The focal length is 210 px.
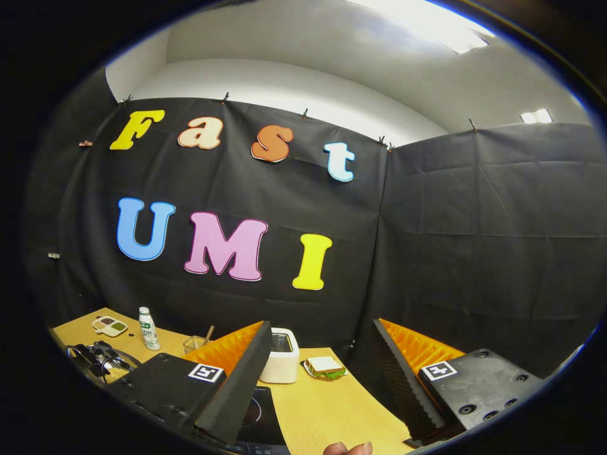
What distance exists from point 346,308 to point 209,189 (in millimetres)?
1035

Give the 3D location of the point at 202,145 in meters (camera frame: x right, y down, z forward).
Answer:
(-0.558, -0.503, 0.916)

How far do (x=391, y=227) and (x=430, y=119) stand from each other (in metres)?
2.77

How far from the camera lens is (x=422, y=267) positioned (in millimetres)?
891

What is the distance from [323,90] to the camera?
157.4 cm

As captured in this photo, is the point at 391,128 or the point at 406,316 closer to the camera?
the point at 406,316

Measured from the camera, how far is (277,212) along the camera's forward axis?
1001mm

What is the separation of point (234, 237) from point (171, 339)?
0.62m

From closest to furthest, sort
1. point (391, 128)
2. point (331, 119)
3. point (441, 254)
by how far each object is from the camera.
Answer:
1. point (441, 254)
2. point (331, 119)
3. point (391, 128)

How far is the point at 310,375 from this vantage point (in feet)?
1.74

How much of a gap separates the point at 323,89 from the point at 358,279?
6.481 feet

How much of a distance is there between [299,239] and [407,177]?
2.727 feet

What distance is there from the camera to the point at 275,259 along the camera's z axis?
96.1 centimetres

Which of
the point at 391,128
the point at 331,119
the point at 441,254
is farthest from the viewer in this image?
the point at 391,128

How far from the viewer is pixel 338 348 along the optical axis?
1013 millimetres

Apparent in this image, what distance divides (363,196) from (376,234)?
27.6 centimetres

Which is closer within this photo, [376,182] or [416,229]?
[416,229]

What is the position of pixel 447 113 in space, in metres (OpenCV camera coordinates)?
(2.137, -2.029, 2.033)

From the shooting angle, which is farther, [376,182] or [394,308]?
[376,182]

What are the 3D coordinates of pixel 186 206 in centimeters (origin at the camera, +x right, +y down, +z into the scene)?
(-56.5, -11.7, 85.9)

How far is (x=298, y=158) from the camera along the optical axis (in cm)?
109.2

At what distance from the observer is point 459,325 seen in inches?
23.88

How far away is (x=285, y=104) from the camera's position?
4.107 ft
